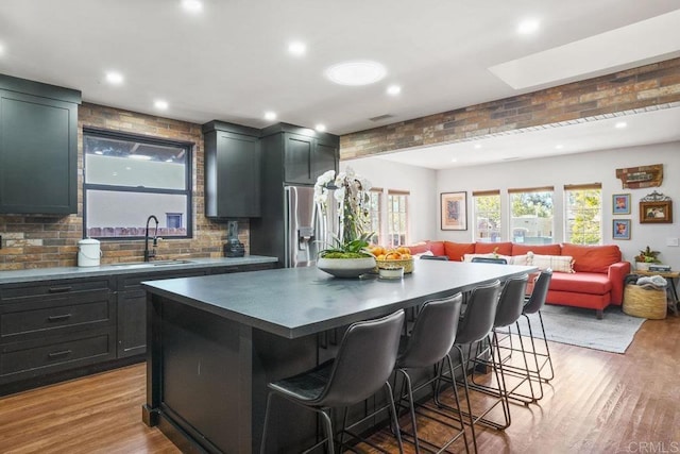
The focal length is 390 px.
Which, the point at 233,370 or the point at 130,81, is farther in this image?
the point at 130,81

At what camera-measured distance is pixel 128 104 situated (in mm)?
4016

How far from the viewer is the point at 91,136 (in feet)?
13.4

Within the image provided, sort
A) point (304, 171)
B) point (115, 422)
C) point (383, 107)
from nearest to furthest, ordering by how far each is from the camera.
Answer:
point (115, 422) < point (383, 107) < point (304, 171)

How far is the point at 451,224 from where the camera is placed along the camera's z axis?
8656mm

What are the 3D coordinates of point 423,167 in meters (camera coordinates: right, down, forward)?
(1.80, -1.28, 8.46)

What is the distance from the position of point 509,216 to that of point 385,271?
6.03 m

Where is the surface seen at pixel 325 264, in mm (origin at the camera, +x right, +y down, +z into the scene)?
(-96, 248, 2621)

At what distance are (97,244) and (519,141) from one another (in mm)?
5675

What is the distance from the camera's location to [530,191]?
7508 mm

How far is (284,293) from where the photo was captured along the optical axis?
210cm

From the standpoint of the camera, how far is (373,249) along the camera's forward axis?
2.91 metres

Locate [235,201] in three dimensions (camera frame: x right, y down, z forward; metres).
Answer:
(-1.29, -0.31, 4.85)

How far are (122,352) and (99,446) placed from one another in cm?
143

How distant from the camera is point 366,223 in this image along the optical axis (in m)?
2.80

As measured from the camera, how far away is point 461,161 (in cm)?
769

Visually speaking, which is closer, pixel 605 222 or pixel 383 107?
pixel 383 107

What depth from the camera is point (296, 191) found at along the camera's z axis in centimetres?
484

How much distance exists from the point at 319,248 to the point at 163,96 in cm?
249

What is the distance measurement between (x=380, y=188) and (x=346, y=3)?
17.2 feet

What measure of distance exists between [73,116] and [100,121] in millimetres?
473

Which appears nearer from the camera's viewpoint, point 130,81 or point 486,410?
point 486,410

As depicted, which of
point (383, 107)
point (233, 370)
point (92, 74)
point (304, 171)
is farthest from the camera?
point (304, 171)
